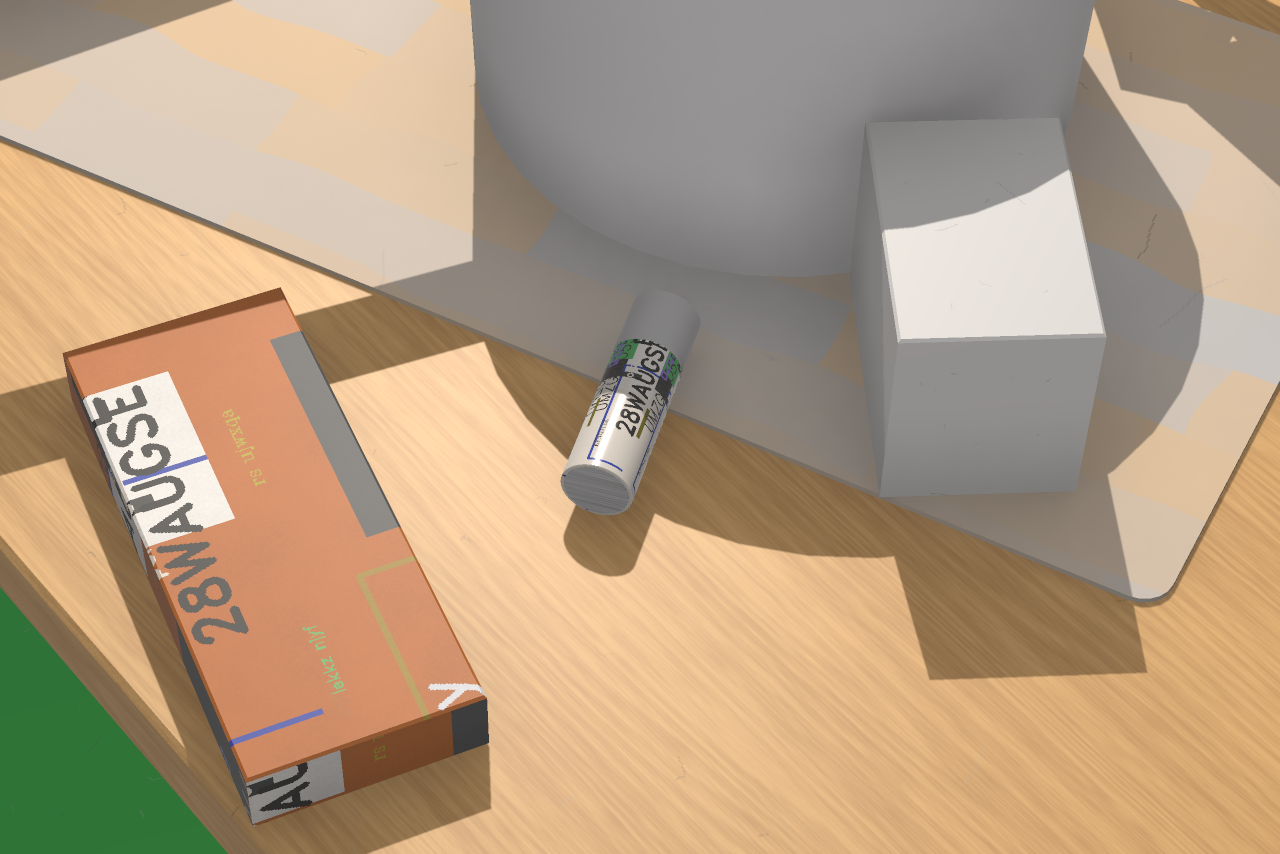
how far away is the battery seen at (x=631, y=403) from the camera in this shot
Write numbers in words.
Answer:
Eighty-two centimetres
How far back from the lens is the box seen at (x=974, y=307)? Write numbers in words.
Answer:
Seventy-eight centimetres
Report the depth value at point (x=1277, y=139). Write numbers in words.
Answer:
Ninety-two centimetres
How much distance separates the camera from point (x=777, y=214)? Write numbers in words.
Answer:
Eighty-six centimetres
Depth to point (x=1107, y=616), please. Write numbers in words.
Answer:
Eighty centimetres
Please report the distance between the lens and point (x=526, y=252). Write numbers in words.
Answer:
Eighty-eight centimetres
